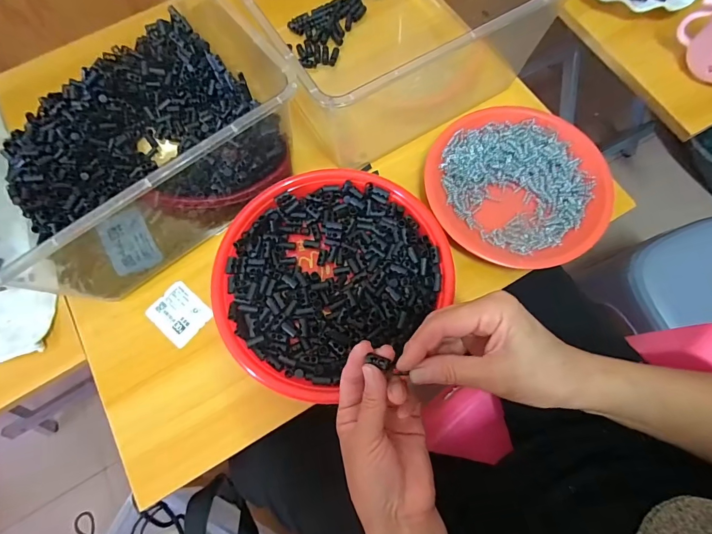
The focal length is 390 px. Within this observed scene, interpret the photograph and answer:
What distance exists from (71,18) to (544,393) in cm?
95.9

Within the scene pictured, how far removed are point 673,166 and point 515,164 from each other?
85.0cm

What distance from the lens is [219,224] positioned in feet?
1.414

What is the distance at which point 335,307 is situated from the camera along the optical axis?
396 millimetres

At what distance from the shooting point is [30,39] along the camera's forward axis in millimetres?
683

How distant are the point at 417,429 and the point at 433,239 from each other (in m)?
0.189

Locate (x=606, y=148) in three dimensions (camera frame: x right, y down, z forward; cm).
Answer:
(68.7, -32.6, 105.8)

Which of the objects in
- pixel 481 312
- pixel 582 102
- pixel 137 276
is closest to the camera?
pixel 481 312

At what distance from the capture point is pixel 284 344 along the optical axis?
1.243 ft

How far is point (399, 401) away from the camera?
10.96 inches

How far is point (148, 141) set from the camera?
1.560 feet

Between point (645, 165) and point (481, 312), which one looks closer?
point (481, 312)

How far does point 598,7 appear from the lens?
50.9cm

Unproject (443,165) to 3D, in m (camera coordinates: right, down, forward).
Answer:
(0.099, -0.114, 0.434)

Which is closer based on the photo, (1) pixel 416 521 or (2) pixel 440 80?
(1) pixel 416 521

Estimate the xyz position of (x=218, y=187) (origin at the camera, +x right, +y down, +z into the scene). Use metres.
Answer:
(-0.145, -0.083, 0.406)

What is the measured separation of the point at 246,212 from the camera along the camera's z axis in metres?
0.418

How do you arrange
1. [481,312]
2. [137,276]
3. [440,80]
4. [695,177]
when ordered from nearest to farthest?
1. [481,312]
2. [137,276]
3. [440,80]
4. [695,177]

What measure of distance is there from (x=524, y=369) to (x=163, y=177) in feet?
0.975

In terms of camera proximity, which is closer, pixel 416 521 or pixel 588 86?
pixel 416 521

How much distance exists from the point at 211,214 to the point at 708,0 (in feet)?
1.987

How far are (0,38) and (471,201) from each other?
0.822m

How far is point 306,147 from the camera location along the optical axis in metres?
0.468
